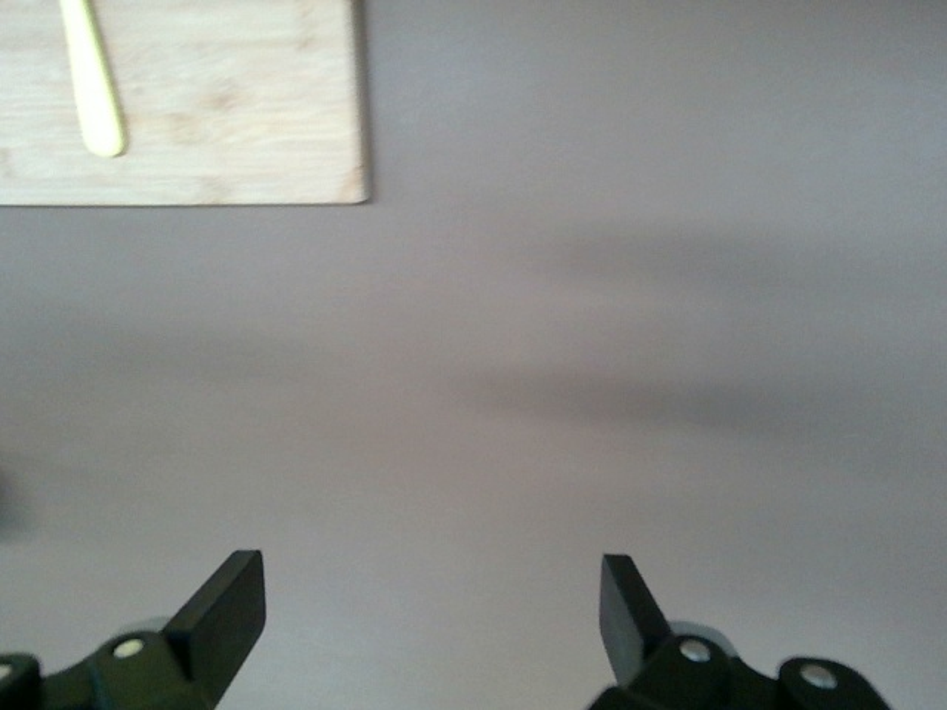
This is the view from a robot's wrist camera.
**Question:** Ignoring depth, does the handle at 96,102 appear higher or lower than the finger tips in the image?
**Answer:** higher

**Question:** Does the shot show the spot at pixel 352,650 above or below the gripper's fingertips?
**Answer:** below

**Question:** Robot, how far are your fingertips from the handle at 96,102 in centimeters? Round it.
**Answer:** ~36 cm

